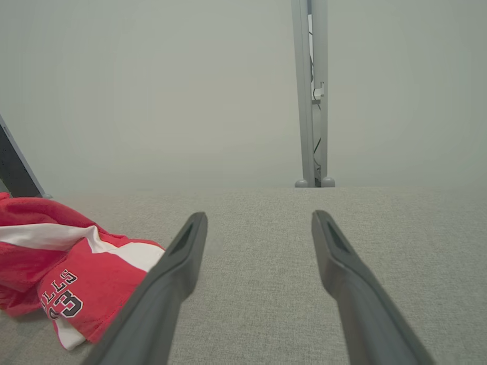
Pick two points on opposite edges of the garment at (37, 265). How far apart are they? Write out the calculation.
Physical size ≈ 12.4 cm
Edge pixels: (9, 314), (70, 208)
Apparent size = √((70 − 9)² + (314 − 208)²) = 122 px
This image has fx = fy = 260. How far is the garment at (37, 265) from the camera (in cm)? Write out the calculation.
Depth = focal length × physical size / apparent size = 260 × 12.4 / 122 = 26.4 cm
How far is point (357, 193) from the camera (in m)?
0.42
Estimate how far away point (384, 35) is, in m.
0.56
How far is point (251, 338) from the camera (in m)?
0.22
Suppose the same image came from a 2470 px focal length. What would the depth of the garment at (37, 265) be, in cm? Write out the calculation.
Depth = focal length × physical size / apparent size = 2470 × 12.4 / 122 = 251.0 cm
